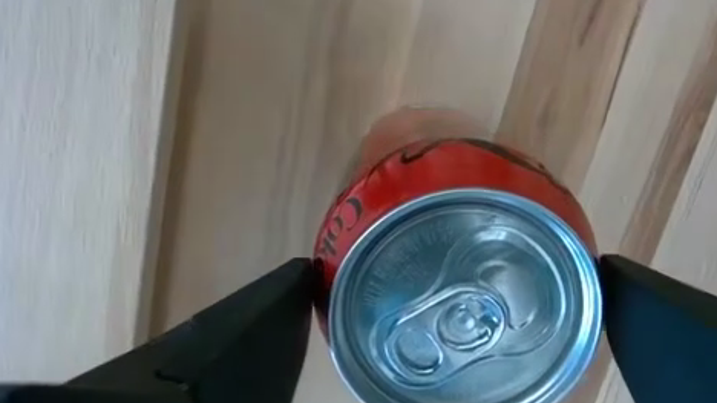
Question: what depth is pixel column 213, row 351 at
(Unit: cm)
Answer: about 6.7cm

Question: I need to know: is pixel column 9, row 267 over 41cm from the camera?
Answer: no

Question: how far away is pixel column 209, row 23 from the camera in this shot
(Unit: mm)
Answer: about 202mm

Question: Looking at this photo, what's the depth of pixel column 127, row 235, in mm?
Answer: about 180mm

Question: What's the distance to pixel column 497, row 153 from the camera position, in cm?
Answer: about 9.9cm

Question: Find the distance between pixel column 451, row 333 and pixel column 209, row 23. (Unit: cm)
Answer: about 16.1cm

